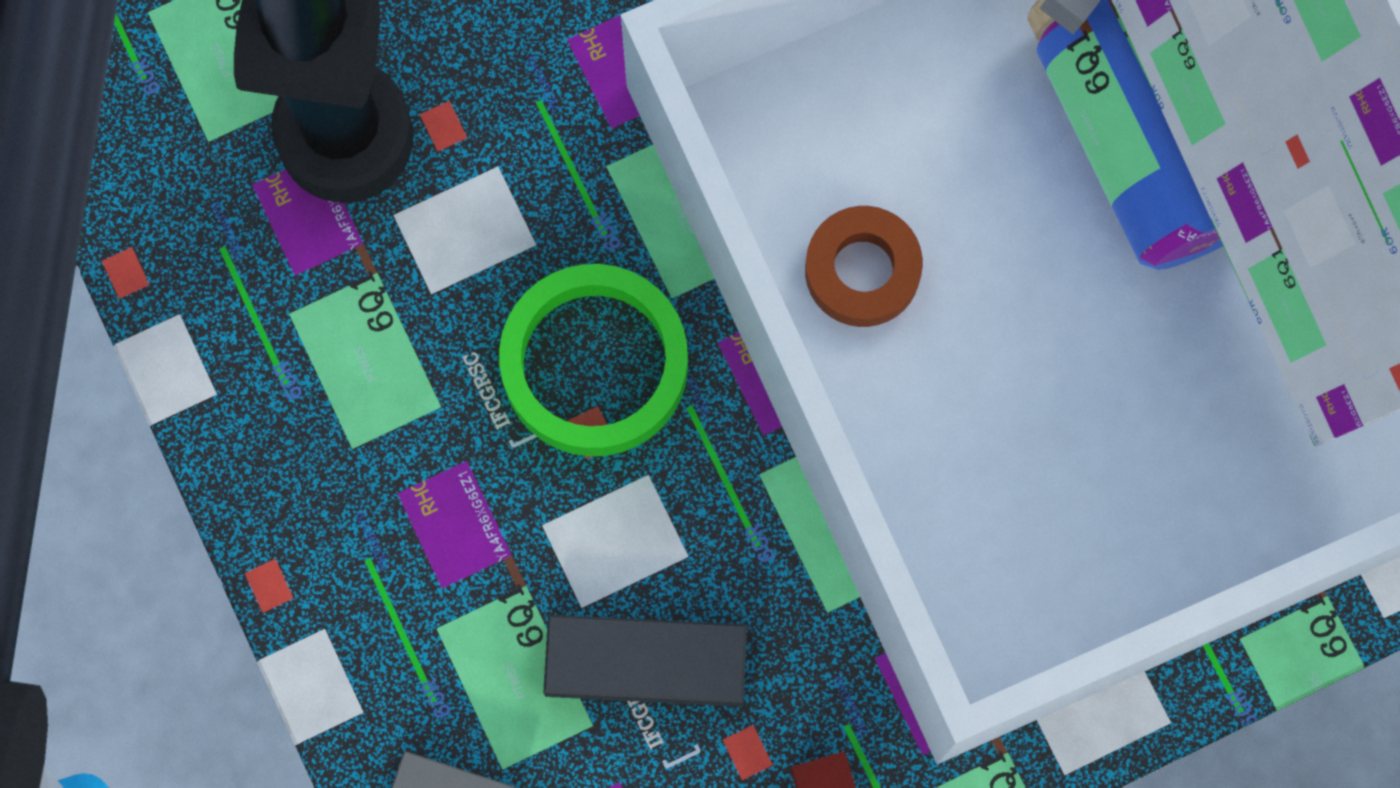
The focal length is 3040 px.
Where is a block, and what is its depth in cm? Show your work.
Position in the image: (645, 660)
Edges: (545, 655), (744, 665)
Span in pixels = √((744 − 545)² + (665 − 655)²) = 199 px
True span ≈ 10.3 cm
Distance = focal length × true span / span in pixels = 3040 × 10.3 / 199 = 157.3 cm
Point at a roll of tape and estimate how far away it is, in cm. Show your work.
Position in the image: (873, 232)
Edges: (864, 206), (864, 326)
Span in pixels = 326 − 206 = 120 px
True span ≈ 6.5 cm
Distance = focal length × true span / span in pixels = 3040 × 6.5 / 120 = 164.7 cm
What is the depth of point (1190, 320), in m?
1.616
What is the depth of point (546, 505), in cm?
160.0
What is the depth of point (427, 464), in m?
1.604
